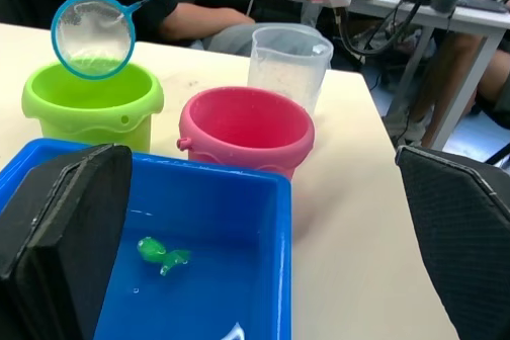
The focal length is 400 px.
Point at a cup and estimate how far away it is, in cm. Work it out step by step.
Pixel: (288, 61)
Edge pixels: (251, 50), (323, 75)
Span in pixels = √((323 - 251)² + (75 - 50)²) = 76 px
True span ≈ 8.3 cm
Depth = focal length · true span / span in pixels = 400 · 8.3 / 76 = 43.7 cm
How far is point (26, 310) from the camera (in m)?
0.058
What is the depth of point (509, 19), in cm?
97.7
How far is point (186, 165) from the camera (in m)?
0.286
